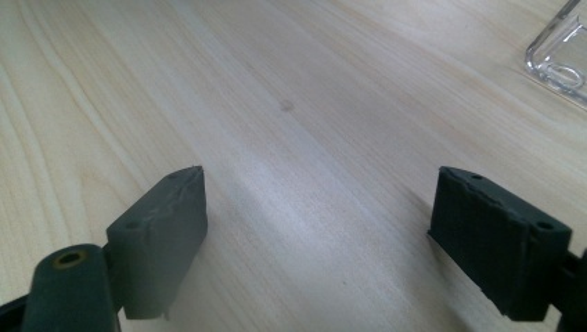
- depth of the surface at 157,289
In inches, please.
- Around 2.5 in.
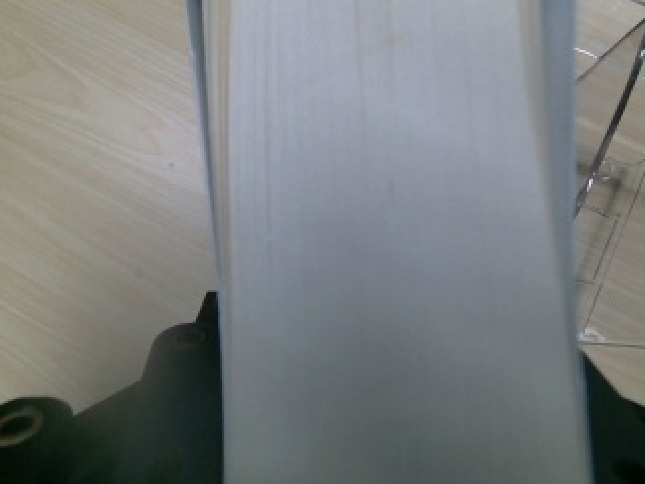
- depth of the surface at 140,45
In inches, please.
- Around 13.5 in.
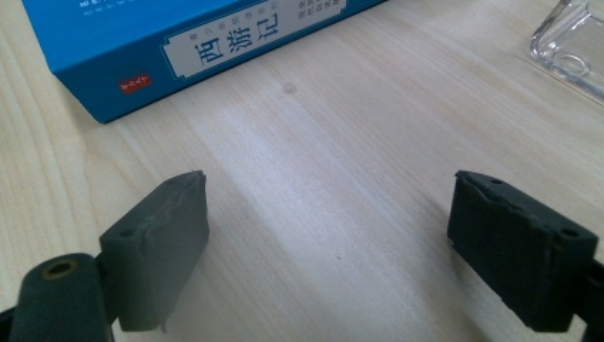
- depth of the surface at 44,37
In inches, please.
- Around 4.1 in.
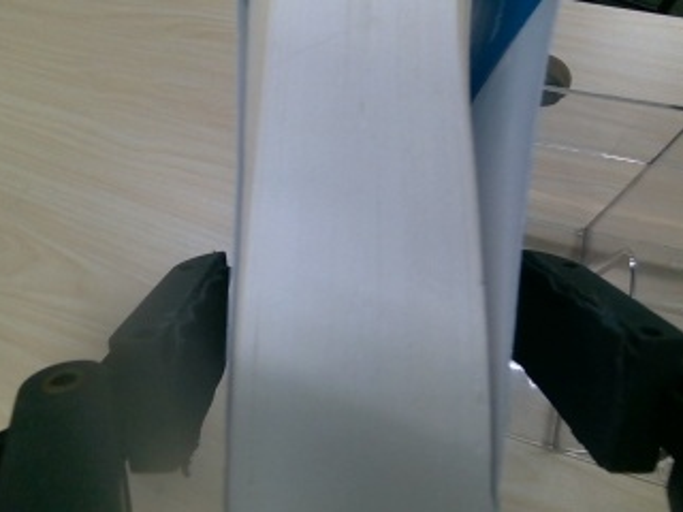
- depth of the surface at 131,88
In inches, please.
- Around 15.3 in.
